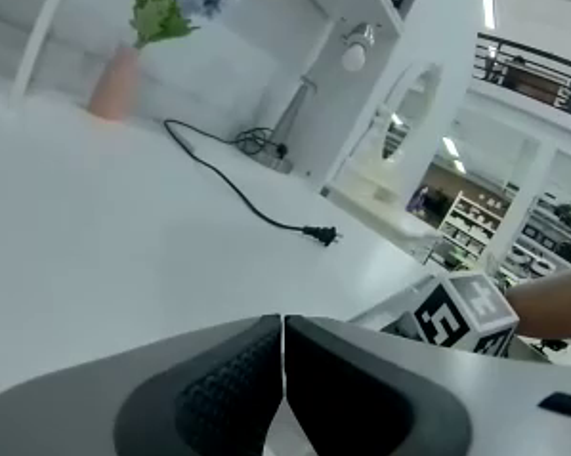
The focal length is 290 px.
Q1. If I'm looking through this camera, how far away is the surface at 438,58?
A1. It's 134.9 cm away.

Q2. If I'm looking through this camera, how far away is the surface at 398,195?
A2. It's 165.9 cm away.

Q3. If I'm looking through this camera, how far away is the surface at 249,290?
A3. It's 22.6 cm away.

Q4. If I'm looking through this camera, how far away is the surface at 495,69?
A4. It's 343.6 cm away.

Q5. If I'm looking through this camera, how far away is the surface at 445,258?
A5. It's 472.3 cm away.

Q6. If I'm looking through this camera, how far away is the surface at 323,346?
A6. It's 8.5 cm away.

